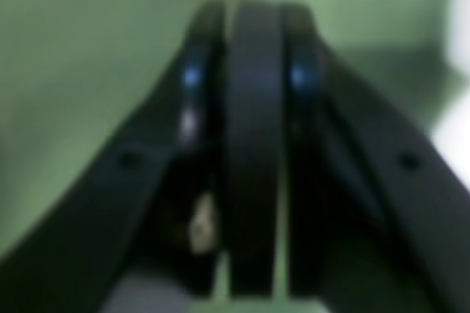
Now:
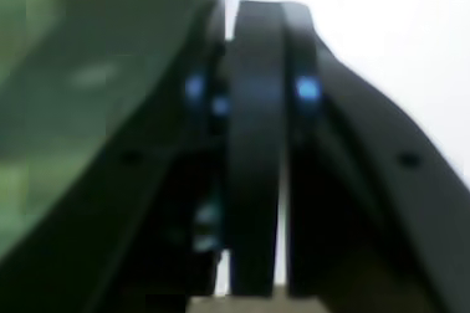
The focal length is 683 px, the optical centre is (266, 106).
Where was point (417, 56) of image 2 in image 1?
out of view
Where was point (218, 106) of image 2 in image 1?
on the gripper
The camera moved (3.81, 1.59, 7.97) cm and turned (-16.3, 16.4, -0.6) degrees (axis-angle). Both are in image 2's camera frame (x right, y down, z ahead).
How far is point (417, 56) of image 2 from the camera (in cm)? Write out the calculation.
Match in image 1: out of view, so can't triangulate
Depth by eye ≈ 15.0 cm
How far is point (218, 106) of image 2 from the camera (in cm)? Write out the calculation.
Match in image 1: it moves with the camera, so can't triangulate
Depth by eye ≈ 9.2 cm
